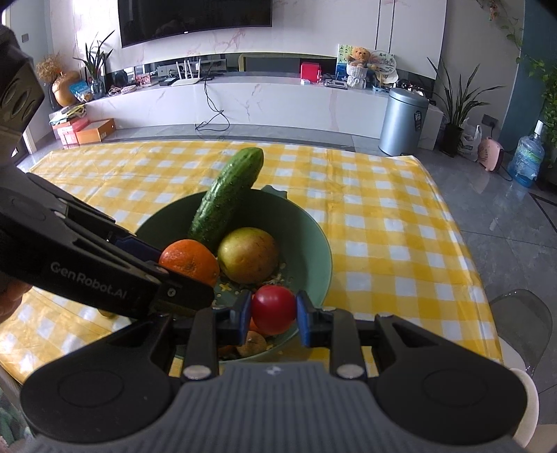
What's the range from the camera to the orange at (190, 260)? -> roughly 16.5 centimeters
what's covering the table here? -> a yellow and white checked tablecloth
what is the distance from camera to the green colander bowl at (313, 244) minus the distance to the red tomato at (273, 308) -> roughly 11.8 centimeters
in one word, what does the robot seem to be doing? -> sorting
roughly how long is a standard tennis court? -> a tennis court is about 24 metres long.
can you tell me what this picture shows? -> a black robot gripper is reaching over a table where a dark green bowl holds several pieces of produce, with a living area in the background.
